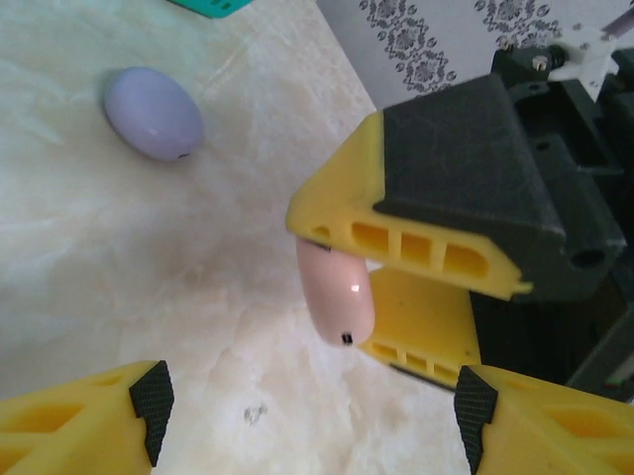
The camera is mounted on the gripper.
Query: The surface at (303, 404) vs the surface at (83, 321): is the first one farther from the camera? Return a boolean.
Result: True
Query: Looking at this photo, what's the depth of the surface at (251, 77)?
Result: 31.5 cm.
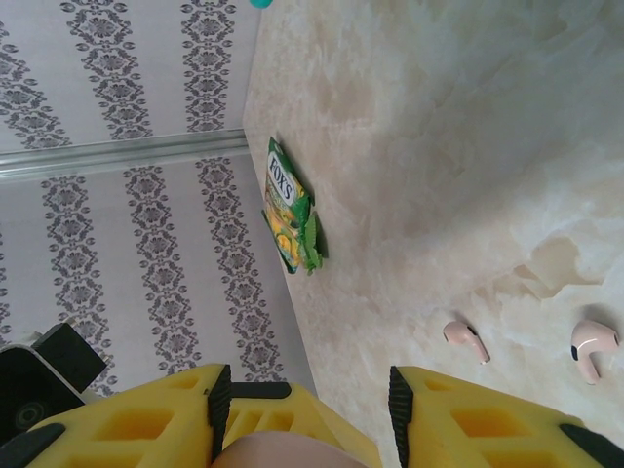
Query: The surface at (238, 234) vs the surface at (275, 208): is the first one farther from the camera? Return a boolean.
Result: True
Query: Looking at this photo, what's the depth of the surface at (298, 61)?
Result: 43.1 cm.
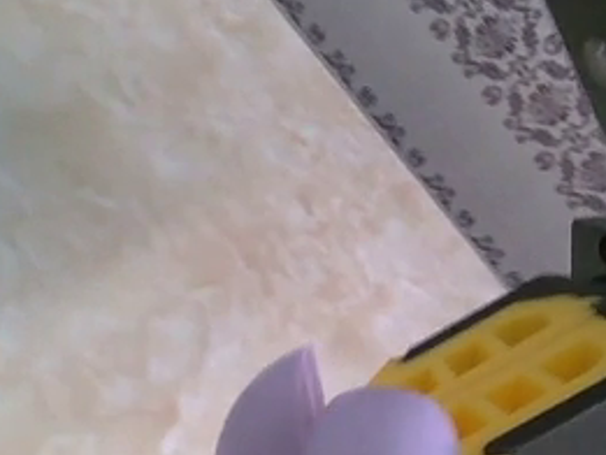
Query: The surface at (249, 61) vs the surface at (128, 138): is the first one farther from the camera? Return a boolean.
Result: True
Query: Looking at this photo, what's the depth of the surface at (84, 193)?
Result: 41.7 cm.
